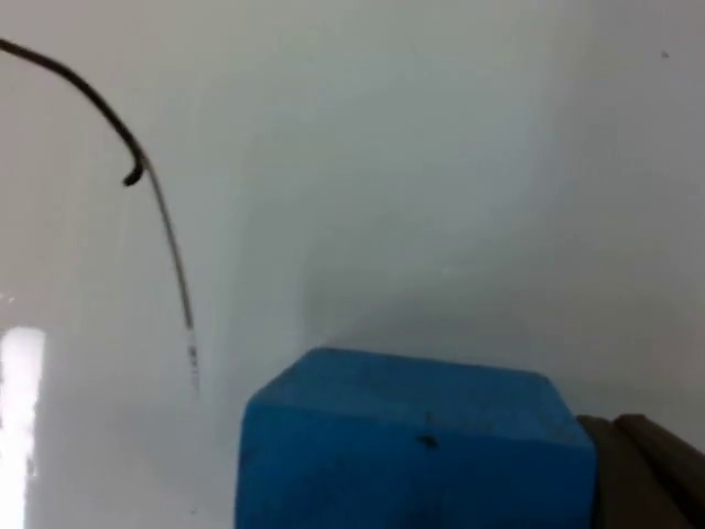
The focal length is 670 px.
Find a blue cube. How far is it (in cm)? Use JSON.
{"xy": [413, 446], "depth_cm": 9.6}
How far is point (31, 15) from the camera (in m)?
0.157
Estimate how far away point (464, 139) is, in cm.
14.3
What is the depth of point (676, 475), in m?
0.095
